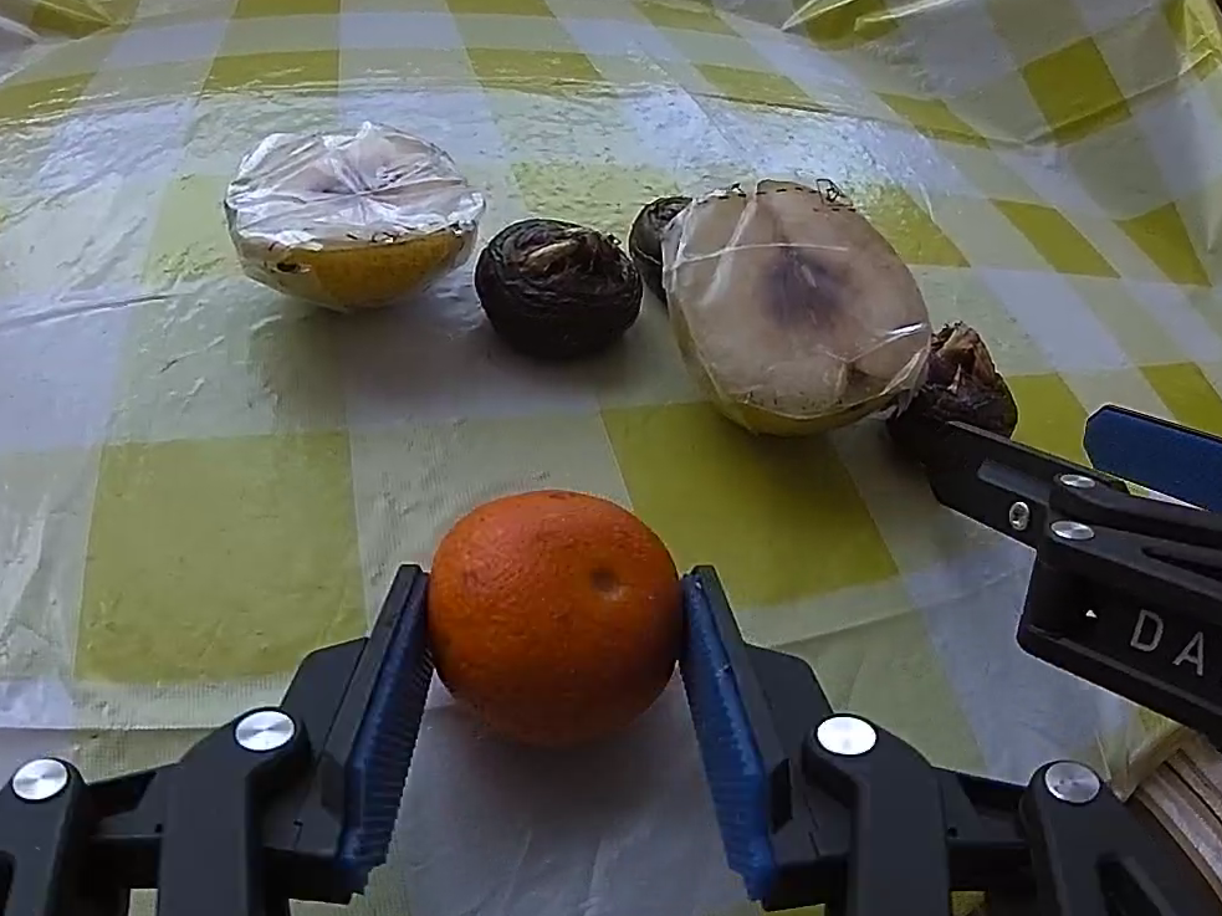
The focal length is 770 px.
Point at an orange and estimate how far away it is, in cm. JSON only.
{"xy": [552, 614], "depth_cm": 10.2}
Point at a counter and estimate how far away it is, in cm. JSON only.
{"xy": [54, 372], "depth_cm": 15.7}
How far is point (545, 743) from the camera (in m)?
0.107
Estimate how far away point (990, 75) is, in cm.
37.7
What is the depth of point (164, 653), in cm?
11.9
